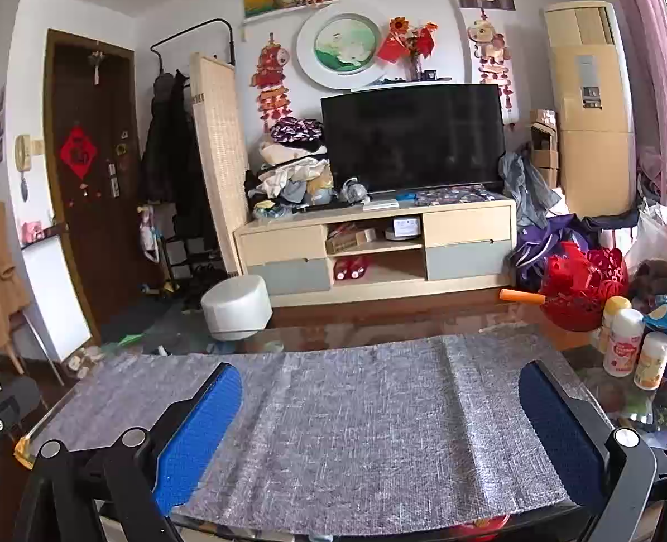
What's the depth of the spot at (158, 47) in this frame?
Approximately 2.00 meters
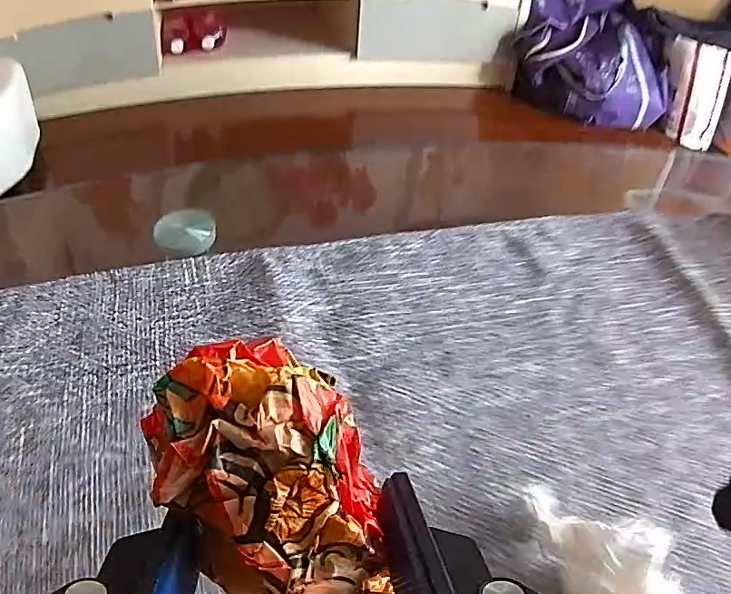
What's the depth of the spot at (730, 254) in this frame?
Approximately 0.43 meters
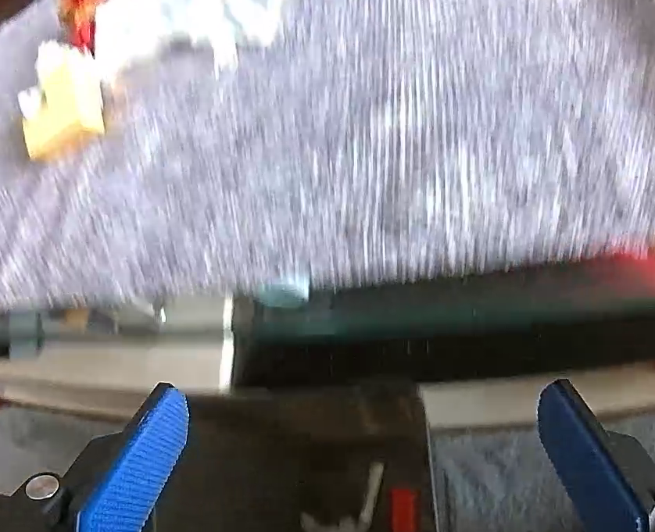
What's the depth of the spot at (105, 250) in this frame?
Approximately 0.18 meters
